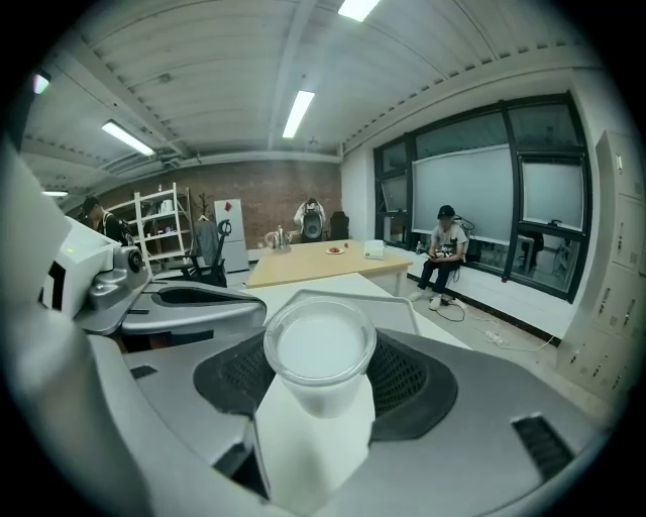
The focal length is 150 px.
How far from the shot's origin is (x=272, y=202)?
340.8 cm

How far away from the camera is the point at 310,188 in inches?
144.12

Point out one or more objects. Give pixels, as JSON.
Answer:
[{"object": "upright white cup", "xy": [320, 348]}]

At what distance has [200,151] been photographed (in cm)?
251.1

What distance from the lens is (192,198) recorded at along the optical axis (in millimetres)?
2694

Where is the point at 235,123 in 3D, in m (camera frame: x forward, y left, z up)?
(1.923, 1.535, 2.281)

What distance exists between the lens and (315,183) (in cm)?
367.4

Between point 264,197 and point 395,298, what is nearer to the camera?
point 395,298

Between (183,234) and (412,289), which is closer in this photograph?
(412,289)

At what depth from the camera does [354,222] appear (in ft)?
11.966

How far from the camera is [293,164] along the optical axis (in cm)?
335.0

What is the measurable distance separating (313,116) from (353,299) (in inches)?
120.46

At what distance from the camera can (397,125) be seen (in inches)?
75.65

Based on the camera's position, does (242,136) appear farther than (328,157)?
No

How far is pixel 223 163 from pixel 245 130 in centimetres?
100.0

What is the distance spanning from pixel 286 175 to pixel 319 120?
1.483m

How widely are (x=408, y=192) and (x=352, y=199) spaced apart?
4.746ft

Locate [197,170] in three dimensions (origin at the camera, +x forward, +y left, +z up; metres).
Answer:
(2.573, 2.859, 1.919)
